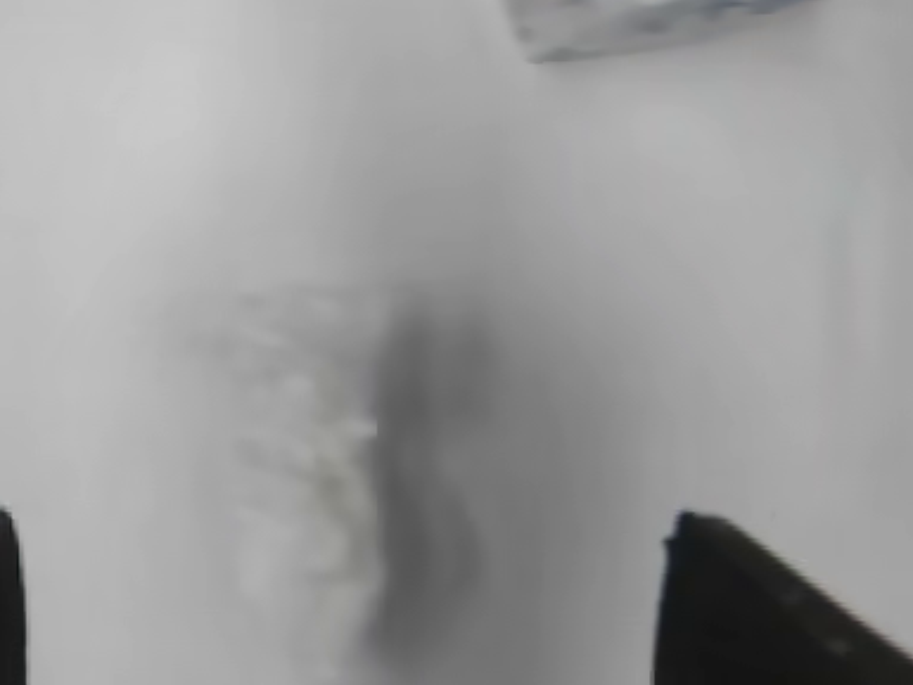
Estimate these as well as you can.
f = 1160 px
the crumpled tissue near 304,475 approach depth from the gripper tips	17.6 centimetres
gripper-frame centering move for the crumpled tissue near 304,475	left 0.7 centimetres, down 8.3 centimetres
